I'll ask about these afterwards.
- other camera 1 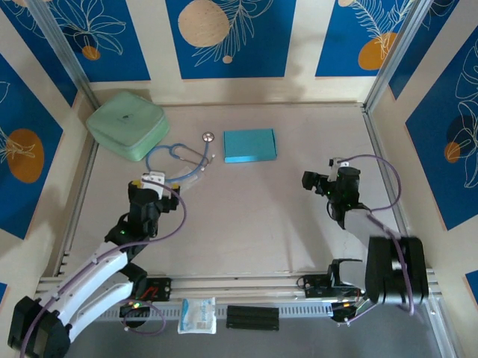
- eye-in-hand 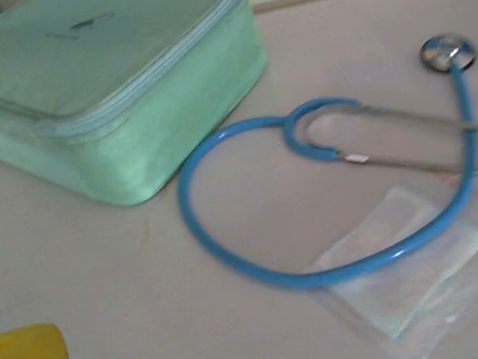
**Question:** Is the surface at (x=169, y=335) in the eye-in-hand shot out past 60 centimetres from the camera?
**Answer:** No.

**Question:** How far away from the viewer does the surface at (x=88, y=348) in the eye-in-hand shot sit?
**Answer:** 28.1 centimetres.

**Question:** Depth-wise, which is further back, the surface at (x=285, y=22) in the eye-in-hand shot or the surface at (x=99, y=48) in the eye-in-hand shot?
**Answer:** The surface at (x=285, y=22) in the eye-in-hand shot.

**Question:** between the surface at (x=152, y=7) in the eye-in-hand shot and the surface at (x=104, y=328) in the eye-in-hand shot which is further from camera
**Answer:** The surface at (x=152, y=7) in the eye-in-hand shot.

